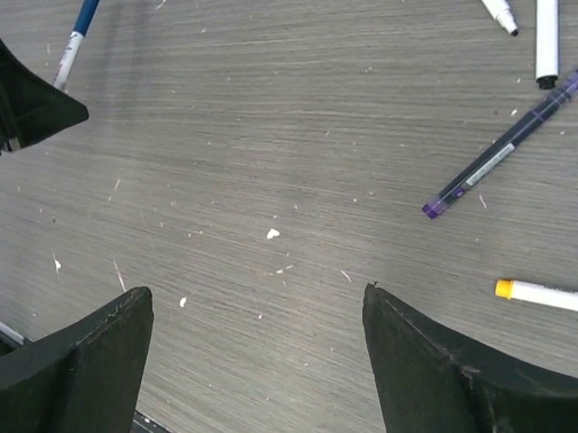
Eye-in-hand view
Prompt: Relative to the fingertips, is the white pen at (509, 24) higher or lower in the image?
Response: higher

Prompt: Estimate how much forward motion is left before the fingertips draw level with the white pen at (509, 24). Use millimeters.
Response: 163 mm

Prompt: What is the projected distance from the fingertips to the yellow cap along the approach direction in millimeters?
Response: 52 mm

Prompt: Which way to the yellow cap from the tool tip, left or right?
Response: right

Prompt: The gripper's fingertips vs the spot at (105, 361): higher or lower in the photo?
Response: higher

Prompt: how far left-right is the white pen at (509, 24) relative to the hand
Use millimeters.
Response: right 138 mm

